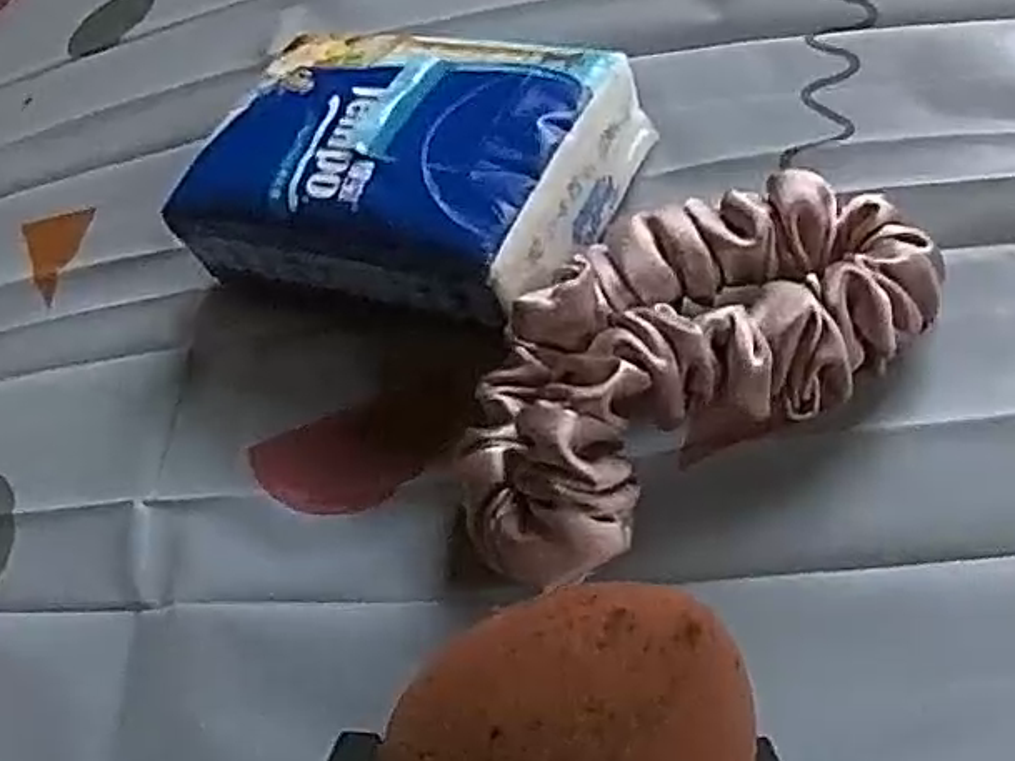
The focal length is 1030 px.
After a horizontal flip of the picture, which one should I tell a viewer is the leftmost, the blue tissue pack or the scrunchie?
The scrunchie.

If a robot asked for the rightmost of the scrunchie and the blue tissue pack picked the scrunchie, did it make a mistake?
No.

